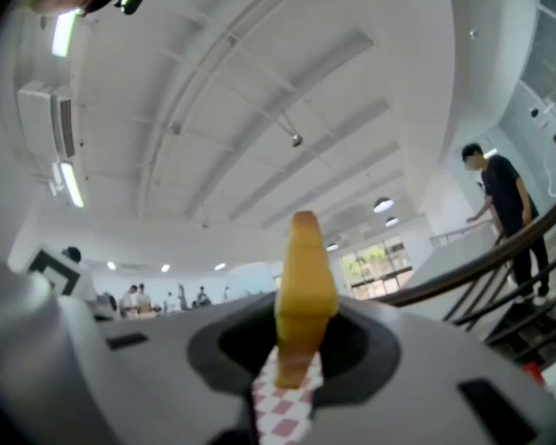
Operator: Based on this photo, what's the distance between the surface at (x=286, y=181) and the surface at (x=203, y=158)? Measure in metres.
Robot: 2.09m
Operator: Compute the depth of the surface at (x=184, y=114) in camera coordinates. Measure in metres.
Robot: 1.76m
Operator: please estimate depth for the surface at (x=323, y=156)
Measure in metres.
Robot: 3.31m
Operator: Checking: how far is the surface at (x=203, y=158) from my camera right now? Measure in metres.
Robot: 2.73m
Operator: depth of the surface at (x=358, y=170)
Measure in metres.
Robot: 3.77m
Operator: How far from the camera would you say the surface at (x=390, y=226) is? Measure in metres.
Robot: 5.46m
